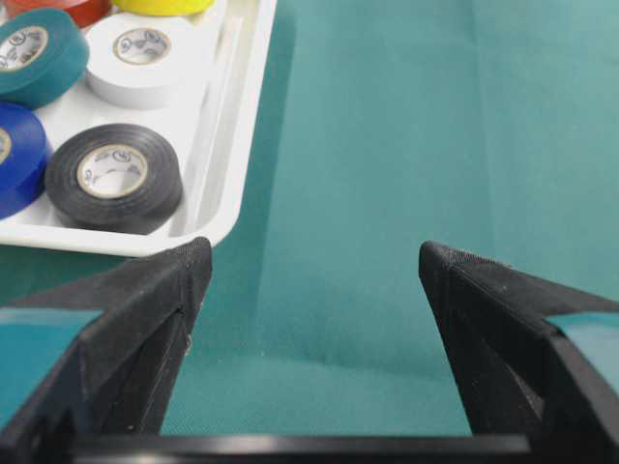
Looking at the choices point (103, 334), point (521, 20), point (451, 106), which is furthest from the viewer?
point (521, 20)

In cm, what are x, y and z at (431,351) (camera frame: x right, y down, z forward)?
(6.6, 6.1, 30.4)

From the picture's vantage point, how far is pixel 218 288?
317 millimetres

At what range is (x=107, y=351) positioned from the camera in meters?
0.103

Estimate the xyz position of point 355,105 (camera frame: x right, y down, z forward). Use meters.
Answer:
(0.037, -0.080, 0.402)

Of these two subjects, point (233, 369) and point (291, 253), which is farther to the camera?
point (291, 253)

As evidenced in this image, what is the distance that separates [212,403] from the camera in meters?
0.281

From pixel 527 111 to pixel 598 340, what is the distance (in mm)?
347

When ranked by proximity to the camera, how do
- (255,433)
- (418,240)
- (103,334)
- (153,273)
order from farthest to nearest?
(418,240) → (255,433) → (153,273) → (103,334)

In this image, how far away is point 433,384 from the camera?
11.57 inches

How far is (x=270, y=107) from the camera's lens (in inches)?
15.57

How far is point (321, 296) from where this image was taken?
31.8 centimetres

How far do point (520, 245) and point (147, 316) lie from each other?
27.2 centimetres

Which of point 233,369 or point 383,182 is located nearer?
point 233,369

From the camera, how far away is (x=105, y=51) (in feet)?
1.262

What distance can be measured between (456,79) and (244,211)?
0.183 m

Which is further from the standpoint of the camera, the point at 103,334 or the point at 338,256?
the point at 338,256

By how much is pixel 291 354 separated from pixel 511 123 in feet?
0.714

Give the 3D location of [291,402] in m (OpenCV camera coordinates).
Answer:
(-0.003, 0.081, 0.284)

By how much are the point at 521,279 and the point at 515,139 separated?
295mm

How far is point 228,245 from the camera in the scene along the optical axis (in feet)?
1.090

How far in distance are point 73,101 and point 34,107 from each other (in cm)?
2.7

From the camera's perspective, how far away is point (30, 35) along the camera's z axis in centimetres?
37.4
